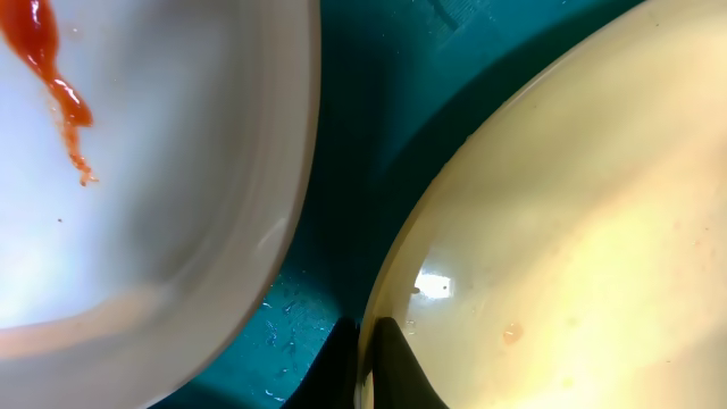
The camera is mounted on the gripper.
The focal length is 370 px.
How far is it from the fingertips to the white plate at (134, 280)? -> 6 cm
